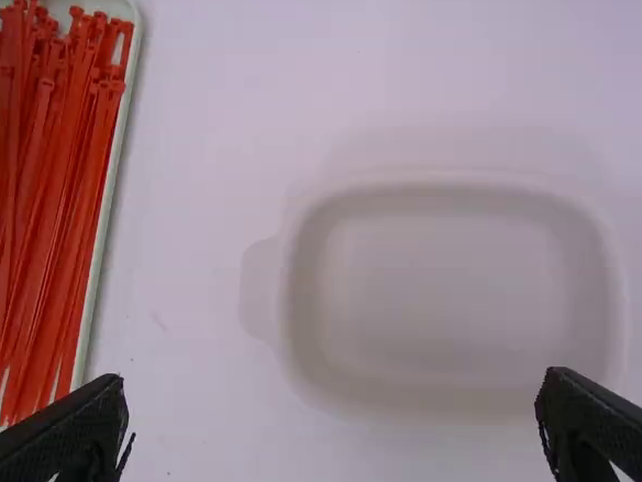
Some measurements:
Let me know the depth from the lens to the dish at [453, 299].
Approximately 11.0 in.
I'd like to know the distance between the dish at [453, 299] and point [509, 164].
Approximately 3.9 in.
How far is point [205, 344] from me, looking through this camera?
Approximately 11.9 in.
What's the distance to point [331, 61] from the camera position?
Approximately 12.5 in.
